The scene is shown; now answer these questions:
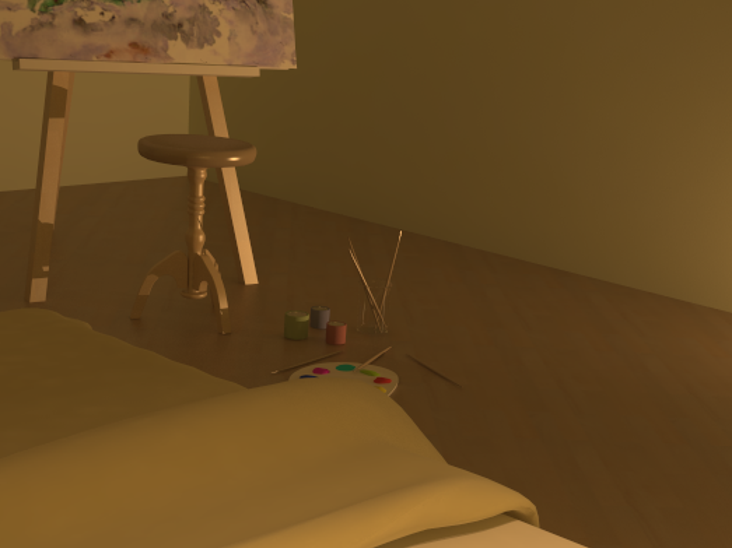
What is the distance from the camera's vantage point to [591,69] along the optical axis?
15.6 ft

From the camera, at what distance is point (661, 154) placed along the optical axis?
4.60 meters

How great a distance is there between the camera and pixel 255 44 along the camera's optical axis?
4.30 metres

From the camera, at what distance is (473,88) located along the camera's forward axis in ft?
16.9

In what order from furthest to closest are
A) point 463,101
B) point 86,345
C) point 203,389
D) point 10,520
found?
1. point 463,101
2. point 86,345
3. point 203,389
4. point 10,520

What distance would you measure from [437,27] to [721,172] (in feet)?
4.69

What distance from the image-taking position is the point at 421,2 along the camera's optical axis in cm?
528

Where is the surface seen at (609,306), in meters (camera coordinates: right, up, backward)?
(0.88, -0.12, -4.44)

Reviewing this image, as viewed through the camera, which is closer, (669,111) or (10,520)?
(10,520)

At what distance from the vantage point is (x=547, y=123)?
4923 millimetres

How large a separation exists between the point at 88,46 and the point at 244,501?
8.75 feet

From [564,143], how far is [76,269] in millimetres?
1909

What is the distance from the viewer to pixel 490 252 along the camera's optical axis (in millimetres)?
5192

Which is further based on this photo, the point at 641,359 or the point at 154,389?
the point at 641,359

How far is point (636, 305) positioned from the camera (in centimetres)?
448

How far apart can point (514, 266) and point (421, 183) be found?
0.66 meters

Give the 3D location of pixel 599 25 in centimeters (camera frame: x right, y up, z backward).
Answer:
(89, 94, -471)

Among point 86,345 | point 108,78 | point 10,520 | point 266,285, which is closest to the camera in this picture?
point 10,520

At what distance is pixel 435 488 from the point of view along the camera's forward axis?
1602mm

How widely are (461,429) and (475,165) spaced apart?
2255 millimetres

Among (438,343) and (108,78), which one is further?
(108,78)

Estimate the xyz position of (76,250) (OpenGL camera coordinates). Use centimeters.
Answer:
(-106, 8, -469)

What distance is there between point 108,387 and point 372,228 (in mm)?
3540
